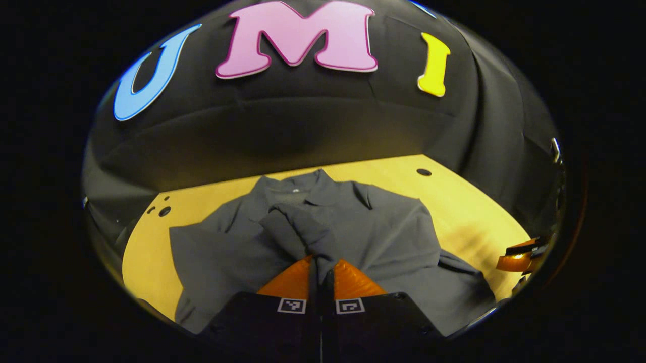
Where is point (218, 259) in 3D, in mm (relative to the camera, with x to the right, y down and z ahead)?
(-164, 135, 192)

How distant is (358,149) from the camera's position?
1.578ft

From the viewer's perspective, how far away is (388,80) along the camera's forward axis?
1.065 feet

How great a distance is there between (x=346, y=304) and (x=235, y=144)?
0.42 m

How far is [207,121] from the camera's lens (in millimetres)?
288

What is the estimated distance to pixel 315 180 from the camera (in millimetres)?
400

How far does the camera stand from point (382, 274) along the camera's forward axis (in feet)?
0.61

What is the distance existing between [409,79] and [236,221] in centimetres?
61.7

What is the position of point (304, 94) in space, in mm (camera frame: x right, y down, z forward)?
(-42, -238, 318)

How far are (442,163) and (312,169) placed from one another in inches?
24.67

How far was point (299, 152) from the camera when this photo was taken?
1.412 feet

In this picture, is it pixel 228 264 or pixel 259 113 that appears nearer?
pixel 228 264

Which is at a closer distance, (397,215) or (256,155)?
(397,215)

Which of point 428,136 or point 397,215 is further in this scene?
point 428,136

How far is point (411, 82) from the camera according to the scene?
13.24 inches

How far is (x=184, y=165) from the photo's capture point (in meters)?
0.34

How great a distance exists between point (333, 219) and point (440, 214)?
259mm

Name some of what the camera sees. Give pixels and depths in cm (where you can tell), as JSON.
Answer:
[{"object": "collar", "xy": [303, 184], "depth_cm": 39.2}, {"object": "grey shirt", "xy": [388, 232], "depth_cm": 25.3}, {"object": "pale wood-grain counter", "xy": [469, 201]}, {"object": "bunched sleeve", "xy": [295, 224]}]
